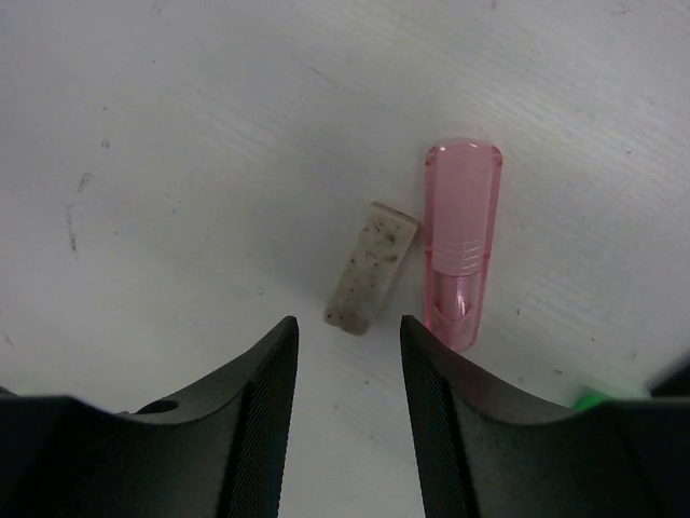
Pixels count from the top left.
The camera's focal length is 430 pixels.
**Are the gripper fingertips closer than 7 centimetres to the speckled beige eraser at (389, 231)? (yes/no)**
yes

